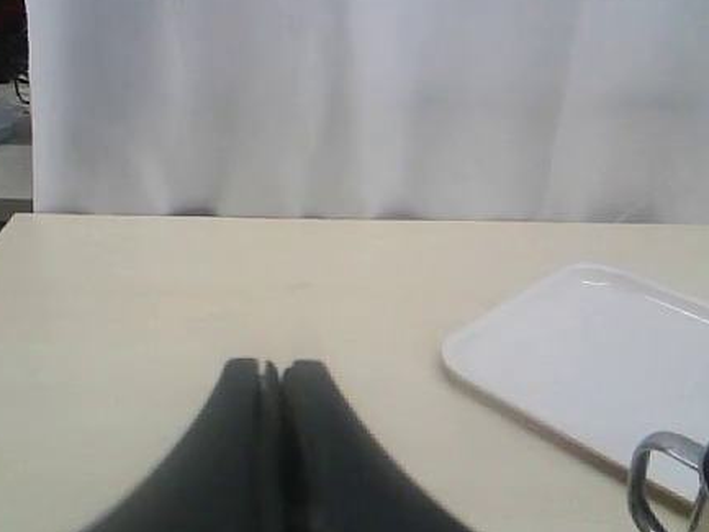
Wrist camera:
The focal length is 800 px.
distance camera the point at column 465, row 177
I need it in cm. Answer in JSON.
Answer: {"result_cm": 71.5}
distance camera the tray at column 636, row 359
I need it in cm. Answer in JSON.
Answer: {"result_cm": 54.2}
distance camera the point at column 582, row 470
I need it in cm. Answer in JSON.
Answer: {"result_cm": 44.2}
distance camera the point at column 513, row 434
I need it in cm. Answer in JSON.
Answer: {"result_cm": 46.6}
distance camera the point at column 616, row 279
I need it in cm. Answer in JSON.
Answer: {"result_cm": 63.6}
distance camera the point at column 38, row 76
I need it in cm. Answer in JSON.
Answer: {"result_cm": 65.7}
